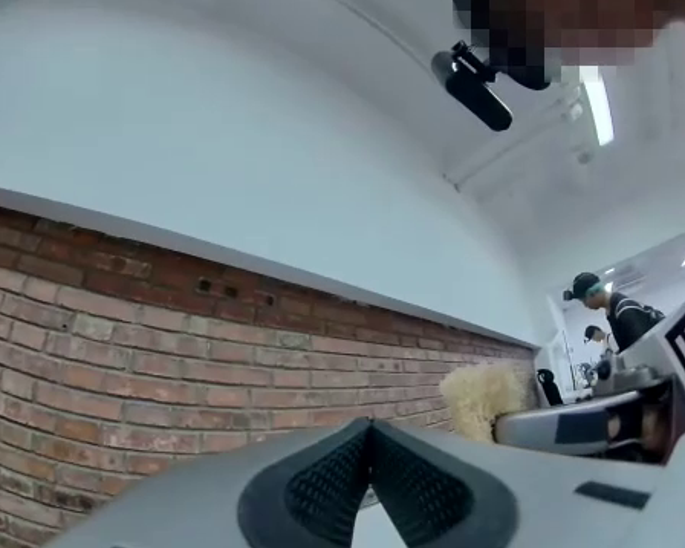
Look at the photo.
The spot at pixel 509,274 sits 2188 millimeters from the camera.
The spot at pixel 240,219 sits 644 millimeters from the camera.
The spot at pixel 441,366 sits 1084 millimeters from the camera.
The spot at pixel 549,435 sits 82 millimeters from the camera.
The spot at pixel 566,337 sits 2884 millimeters from the camera.
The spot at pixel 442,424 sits 917 millimeters from the camera.
